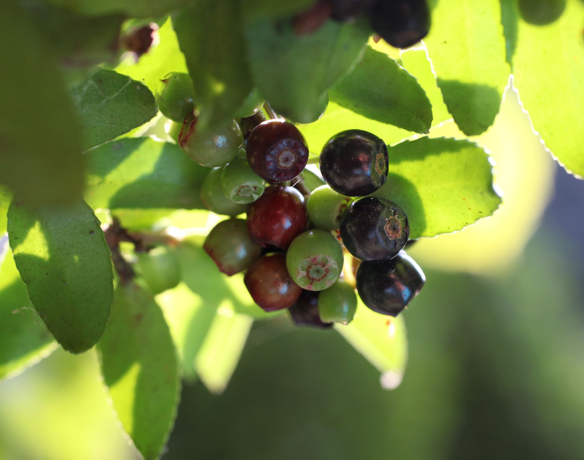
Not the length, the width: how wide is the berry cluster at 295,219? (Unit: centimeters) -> 2.2 centimetres
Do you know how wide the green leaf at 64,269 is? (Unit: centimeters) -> 0.9 centimetres
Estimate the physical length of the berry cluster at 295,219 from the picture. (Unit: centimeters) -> 3.6 centimetres
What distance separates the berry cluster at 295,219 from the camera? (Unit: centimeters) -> 8.5 centimetres
